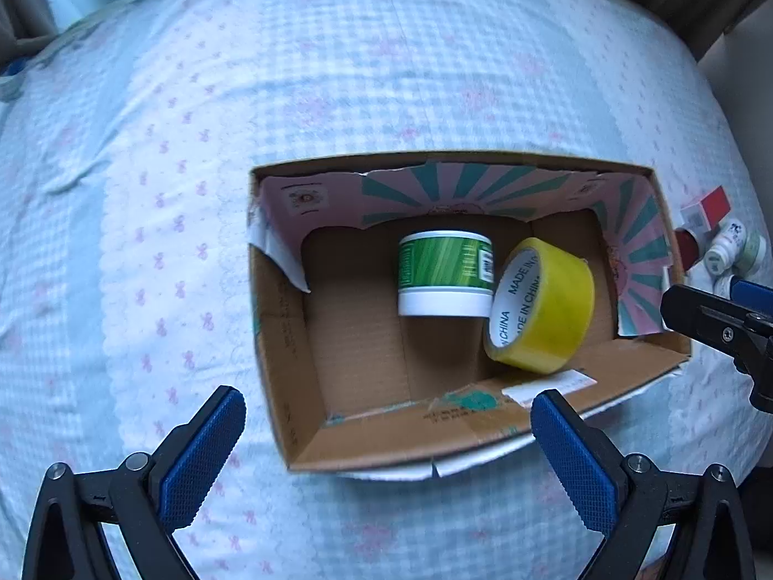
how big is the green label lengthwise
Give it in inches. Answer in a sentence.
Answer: The span of the green label along its longest direction is 2.4 in.
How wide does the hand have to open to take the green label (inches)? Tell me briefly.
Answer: The green label is approximately 1.2 in in width.
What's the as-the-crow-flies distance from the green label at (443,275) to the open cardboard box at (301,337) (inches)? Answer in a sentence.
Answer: The 3D distance between the green label and the open cardboard box comes to 4.1 in.
